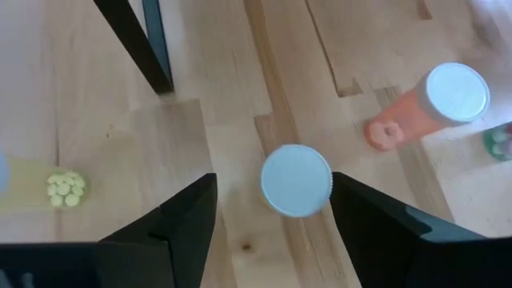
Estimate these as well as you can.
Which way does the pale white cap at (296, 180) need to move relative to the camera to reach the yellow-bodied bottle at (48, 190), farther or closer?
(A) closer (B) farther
B
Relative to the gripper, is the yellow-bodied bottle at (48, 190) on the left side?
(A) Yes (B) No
A
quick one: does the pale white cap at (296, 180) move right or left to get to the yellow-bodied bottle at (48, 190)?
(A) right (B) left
B
